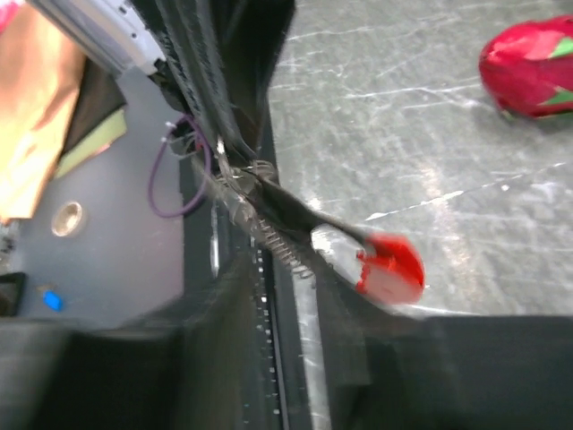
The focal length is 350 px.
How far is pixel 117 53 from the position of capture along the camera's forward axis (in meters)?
0.749

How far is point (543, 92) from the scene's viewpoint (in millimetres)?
342

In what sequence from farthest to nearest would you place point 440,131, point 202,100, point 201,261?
point 201,261
point 440,131
point 202,100

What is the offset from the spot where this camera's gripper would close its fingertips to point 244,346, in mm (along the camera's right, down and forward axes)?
(-11, 25, -34)

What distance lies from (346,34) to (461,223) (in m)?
0.361

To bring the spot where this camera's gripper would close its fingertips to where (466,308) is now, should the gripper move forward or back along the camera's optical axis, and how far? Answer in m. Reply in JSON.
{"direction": "forward", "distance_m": 0.196}

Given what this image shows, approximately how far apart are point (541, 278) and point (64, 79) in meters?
0.919

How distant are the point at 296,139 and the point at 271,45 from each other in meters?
0.373

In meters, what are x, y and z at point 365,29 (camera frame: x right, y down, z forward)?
(0.114, -0.290, 0.551)

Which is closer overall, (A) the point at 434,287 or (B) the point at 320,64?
(A) the point at 434,287

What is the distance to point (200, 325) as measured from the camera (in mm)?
72

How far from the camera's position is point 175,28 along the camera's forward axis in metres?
0.107

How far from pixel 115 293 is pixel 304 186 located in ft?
1.058

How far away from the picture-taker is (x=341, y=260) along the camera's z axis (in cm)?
41.4

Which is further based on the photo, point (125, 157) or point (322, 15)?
point (125, 157)

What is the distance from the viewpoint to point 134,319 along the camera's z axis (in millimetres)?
486

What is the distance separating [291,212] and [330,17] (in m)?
0.566

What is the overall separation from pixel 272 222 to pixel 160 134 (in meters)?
0.563

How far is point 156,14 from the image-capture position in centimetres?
10.7

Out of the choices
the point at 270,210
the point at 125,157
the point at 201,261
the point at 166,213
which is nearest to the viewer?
the point at 270,210

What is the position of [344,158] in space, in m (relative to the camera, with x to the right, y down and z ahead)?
(0.068, -0.073, 0.468)

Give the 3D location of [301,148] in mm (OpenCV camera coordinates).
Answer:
(12, -92, 503)

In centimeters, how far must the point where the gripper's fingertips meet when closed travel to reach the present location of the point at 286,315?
28.2

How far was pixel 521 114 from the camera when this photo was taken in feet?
1.319

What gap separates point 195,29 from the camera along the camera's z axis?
10.5 cm

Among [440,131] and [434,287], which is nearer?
[434,287]

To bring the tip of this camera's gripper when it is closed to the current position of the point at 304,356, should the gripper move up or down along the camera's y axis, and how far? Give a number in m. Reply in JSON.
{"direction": "down", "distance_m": 0.139}
